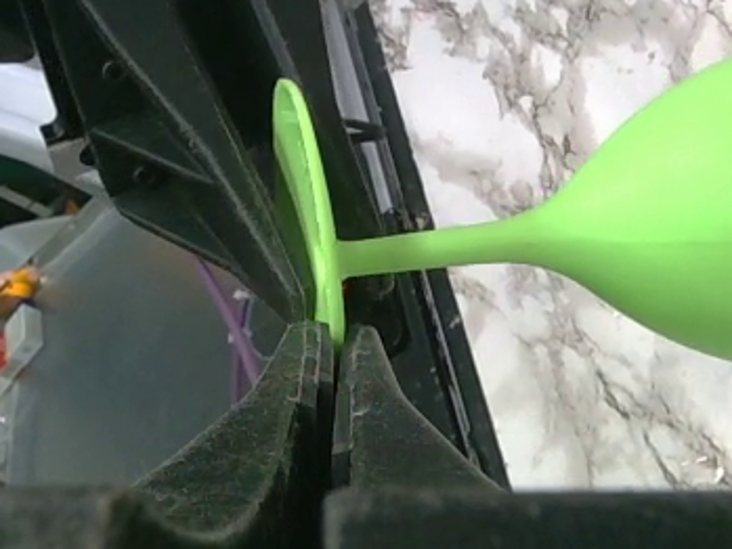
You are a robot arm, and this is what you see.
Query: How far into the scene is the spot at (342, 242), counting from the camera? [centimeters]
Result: The spot at (342, 242) sits about 16.3 centimeters away.
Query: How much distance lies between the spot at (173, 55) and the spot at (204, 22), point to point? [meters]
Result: ~0.033 meters
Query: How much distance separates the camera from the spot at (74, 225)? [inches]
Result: Depth: 37.7 inches.
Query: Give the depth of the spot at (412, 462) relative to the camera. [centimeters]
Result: 8.3 centimeters or so.
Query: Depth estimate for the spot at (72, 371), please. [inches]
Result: The spot at (72, 371) sits about 32.0 inches away.
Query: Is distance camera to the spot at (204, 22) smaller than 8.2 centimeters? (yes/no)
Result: no
